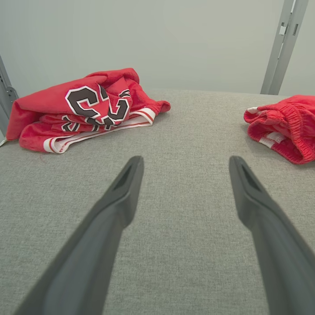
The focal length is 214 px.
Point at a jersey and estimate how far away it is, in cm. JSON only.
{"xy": [75, 114], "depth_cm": 28.8}
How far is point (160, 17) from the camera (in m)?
0.688
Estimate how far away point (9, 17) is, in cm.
67.9
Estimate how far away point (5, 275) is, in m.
0.181
